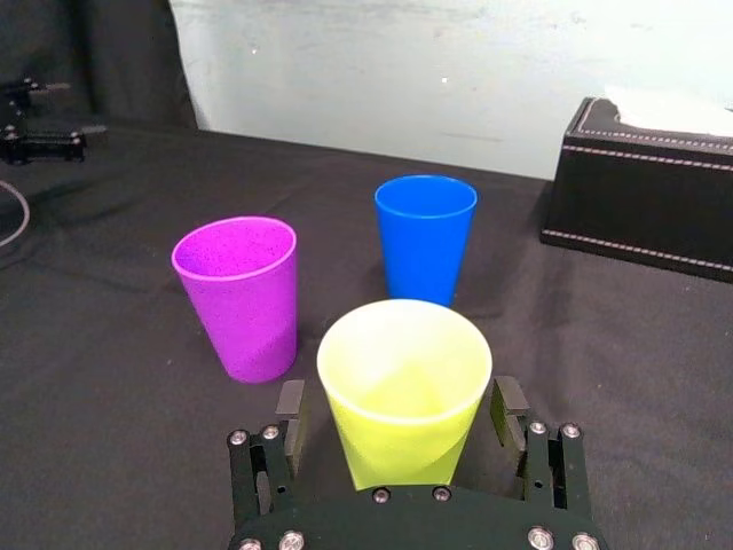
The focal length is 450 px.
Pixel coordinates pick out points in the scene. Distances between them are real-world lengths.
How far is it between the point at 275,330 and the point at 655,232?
0.292m

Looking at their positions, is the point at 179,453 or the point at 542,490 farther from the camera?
the point at 179,453

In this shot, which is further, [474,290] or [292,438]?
[474,290]

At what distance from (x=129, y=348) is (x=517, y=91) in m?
0.660

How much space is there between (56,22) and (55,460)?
83.2 cm

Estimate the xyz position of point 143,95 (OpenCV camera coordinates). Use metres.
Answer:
(-0.452, -0.371, 0.889)

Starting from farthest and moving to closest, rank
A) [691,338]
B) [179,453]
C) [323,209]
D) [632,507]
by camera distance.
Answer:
[323,209] → [691,338] → [179,453] → [632,507]

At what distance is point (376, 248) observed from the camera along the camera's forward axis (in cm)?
39.0

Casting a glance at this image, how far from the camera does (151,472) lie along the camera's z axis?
21.8cm

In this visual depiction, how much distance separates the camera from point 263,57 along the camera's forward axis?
2.910ft

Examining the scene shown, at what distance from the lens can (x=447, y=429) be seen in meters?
0.146

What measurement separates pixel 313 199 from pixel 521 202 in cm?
21.4

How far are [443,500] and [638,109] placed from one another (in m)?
0.357

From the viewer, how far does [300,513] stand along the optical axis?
0.384 feet

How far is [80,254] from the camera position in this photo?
15.36 inches

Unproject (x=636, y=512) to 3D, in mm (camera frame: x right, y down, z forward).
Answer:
(117, 102, 198)

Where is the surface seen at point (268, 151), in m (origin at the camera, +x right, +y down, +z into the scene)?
(-0.136, -0.173, 0.597)

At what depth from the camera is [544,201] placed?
456 millimetres

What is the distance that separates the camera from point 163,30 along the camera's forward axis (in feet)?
2.792

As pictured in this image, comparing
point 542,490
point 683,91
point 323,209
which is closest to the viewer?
point 542,490

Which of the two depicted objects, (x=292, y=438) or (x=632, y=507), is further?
(x=632, y=507)

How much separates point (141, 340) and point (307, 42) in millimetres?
718

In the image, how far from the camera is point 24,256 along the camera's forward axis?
39.0cm
